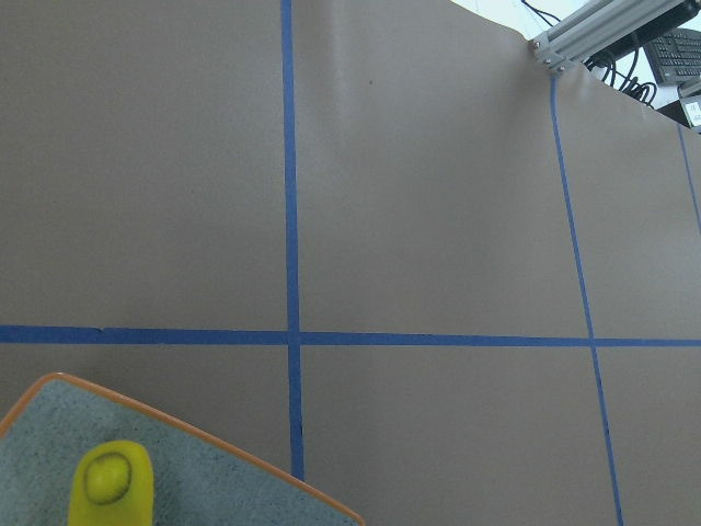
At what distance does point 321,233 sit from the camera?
420mm

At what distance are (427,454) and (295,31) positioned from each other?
387 mm

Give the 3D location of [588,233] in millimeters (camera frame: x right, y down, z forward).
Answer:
(307, -40, 655)

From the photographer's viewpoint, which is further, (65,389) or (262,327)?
(262,327)

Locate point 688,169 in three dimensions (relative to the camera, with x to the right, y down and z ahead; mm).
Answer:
(597, -169, 895)

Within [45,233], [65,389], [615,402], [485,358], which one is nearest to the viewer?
[65,389]

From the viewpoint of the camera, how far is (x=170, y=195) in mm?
355

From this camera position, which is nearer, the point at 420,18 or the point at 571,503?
the point at 571,503

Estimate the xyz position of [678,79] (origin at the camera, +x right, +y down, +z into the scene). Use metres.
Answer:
(0.795, -0.450, 1.226)

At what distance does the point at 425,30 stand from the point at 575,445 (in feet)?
1.572

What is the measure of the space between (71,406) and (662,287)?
767 millimetres

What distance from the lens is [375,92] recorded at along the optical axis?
1.616ft

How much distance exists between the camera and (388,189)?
0.475m

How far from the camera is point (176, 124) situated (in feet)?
1.213

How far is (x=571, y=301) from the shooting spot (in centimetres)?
59.9

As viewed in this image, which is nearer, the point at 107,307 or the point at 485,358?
the point at 107,307

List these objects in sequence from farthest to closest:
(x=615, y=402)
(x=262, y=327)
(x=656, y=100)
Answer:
(x=656, y=100), (x=615, y=402), (x=262, y=327)

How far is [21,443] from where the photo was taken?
233 millimetres

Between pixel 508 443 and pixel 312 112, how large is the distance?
36.0cm

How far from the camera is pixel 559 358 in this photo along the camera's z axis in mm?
563

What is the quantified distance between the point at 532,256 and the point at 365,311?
25.0cm

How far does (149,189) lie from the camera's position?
0.348 meters

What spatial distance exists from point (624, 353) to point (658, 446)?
12.4cm
